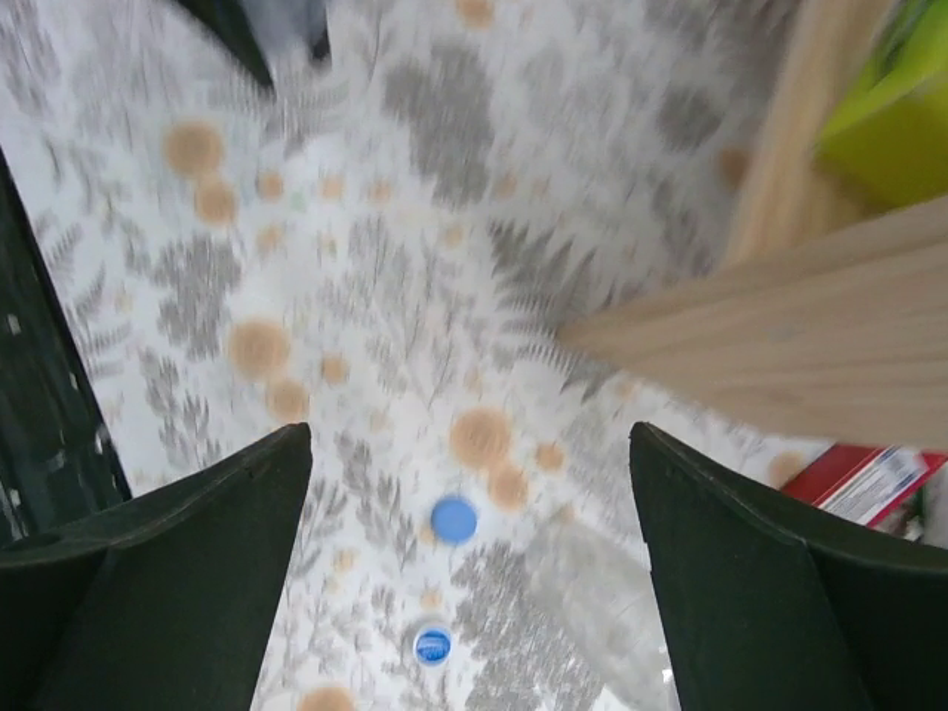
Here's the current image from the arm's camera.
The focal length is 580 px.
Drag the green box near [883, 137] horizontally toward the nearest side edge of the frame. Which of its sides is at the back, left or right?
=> left
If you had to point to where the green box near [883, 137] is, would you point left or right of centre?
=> right
